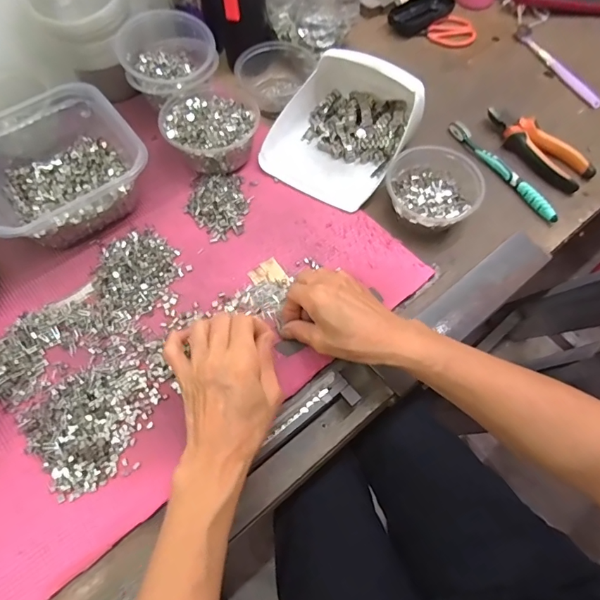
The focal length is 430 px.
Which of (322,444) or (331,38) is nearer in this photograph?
(322,444)

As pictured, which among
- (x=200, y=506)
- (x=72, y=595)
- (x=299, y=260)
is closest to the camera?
(x=200, y=506)

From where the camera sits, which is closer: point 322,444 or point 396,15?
point 322,444

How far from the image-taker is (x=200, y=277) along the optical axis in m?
0.470

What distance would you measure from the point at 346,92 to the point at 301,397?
41.7cm

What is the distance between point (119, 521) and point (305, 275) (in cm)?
27.3

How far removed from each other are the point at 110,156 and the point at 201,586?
1.531ft

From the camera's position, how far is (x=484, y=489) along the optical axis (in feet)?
1.668

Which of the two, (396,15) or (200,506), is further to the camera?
(396,15)

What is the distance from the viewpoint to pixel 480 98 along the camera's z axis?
60.2cm

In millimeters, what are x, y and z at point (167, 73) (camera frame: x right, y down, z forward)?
(-167, -286, 542)

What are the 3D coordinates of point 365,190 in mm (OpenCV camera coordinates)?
(79, -132, 518)

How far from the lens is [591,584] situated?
1.484 feet

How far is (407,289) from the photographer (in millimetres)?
467

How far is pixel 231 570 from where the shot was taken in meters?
0.934

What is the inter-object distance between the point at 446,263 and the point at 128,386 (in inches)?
14.20

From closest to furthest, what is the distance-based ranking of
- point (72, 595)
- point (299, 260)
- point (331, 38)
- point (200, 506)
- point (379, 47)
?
point (200, 506) < point (72, 595) < point (299, 260) < point (331, 38) < point (379, 47)

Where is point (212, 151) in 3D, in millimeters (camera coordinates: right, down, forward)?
(-100, -170, 489)

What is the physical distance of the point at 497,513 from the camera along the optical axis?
1.620 feet

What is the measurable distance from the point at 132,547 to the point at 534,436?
1.127 ft

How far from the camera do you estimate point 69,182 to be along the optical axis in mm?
521

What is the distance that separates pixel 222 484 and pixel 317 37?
580 mm

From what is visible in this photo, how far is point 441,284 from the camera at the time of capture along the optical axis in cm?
47.9
